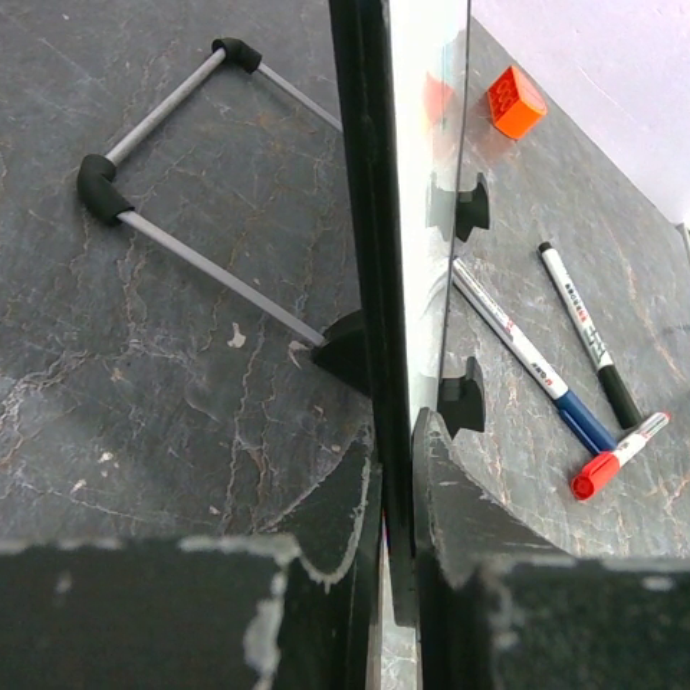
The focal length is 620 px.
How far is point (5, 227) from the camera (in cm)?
18.3
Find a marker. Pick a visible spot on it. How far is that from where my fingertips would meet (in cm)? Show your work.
Where the fingertips would meet: at (399, 424), depth ≈ 14.9 cm
Marker: at (628, 416), depth ≈ 37.9 cm
Ahead = object depth − fingertip depth = 37.9 − 14.9 = 23.0 cm
Right of the fingertips ≈ 13.6 cm
Down from the fingertips ≈ 2.3 cm
Straight-line distance = √(ahead² + right² + down²) = √(23.0² + 13.6² + 2.3²) = 26.8 cm
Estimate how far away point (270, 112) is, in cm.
30.7
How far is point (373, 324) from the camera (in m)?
0.090
